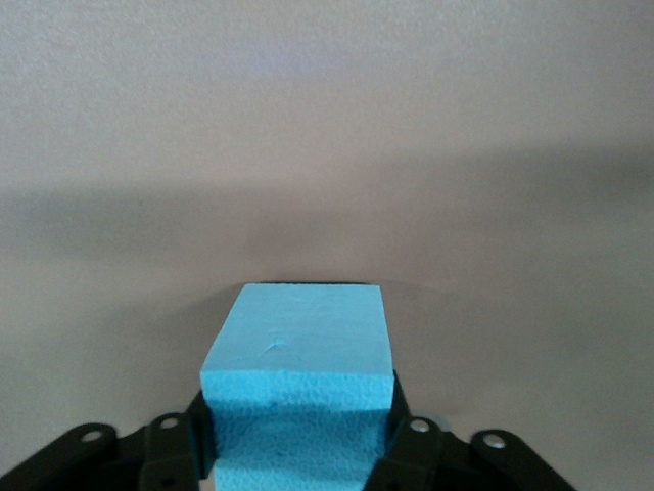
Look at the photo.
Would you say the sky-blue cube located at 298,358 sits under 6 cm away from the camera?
no

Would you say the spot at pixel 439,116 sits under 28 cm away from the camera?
yes

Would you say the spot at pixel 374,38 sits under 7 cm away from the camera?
no

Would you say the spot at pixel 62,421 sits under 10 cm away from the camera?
no

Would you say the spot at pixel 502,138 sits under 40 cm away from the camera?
yes

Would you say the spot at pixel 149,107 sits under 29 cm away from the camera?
yes

